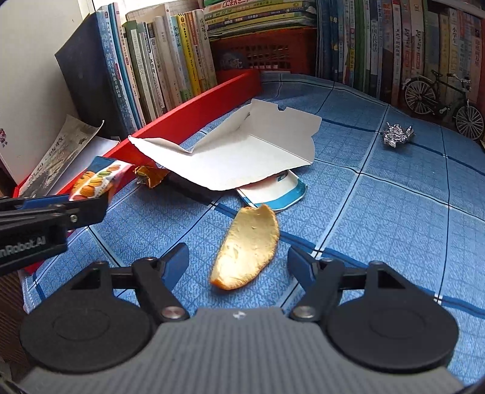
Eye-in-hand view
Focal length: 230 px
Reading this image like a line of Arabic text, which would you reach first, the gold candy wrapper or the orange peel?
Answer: the orange peel
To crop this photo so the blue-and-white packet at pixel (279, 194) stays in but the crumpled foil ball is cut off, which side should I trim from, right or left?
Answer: right
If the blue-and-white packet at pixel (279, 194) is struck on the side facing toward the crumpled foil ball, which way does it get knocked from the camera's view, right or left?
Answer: left
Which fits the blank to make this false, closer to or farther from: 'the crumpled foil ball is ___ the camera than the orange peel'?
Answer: closer to
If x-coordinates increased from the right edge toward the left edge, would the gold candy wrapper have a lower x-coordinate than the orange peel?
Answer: no
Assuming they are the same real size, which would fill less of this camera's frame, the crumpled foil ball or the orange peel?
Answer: the crumpled foil ball
